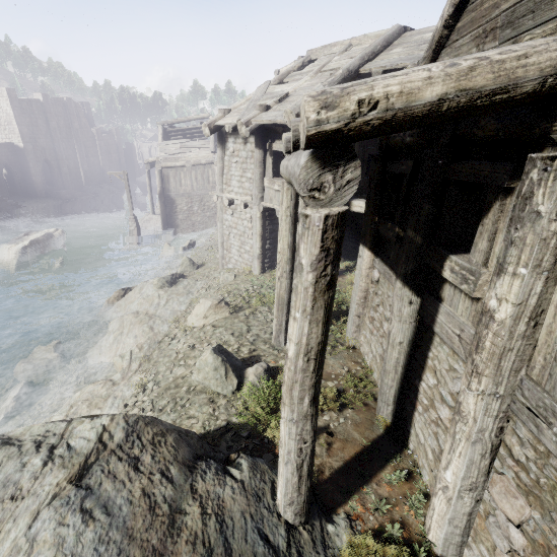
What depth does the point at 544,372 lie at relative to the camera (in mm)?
2998

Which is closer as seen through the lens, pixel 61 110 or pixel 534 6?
pixel 534 6

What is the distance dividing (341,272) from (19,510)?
40.0 feet

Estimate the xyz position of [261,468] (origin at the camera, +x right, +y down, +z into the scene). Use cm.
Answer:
(-25, 271, 464)

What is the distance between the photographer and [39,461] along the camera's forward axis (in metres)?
3.47

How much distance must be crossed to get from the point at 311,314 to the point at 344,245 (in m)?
13.6

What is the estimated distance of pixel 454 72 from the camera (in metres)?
2.47

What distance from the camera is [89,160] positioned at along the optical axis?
168ft

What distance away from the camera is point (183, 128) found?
30.8 m

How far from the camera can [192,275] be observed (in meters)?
16.4

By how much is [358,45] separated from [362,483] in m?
14.7

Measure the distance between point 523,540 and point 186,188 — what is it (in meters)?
28.6

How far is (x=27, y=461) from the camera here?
11.3 feet

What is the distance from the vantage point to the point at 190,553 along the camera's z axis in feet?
10.7

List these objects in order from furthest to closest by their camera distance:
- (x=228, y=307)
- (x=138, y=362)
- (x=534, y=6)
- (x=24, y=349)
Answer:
(x=24, y=349)
(x=228, y=307)
(x=138, y=362)
(x=534, y=6)

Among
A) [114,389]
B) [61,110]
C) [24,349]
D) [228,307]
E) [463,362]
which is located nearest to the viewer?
[463,362]

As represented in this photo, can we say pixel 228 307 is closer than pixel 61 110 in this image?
Yes

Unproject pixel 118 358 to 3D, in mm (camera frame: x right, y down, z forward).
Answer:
(-4819, 2402, 9603)

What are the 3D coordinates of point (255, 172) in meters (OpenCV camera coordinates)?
(-0.90, -4.00, 12.27)

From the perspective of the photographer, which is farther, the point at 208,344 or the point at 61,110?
the point at 61,110

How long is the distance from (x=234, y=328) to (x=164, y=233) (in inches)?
800

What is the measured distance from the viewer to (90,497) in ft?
10.9

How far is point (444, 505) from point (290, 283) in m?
5.11
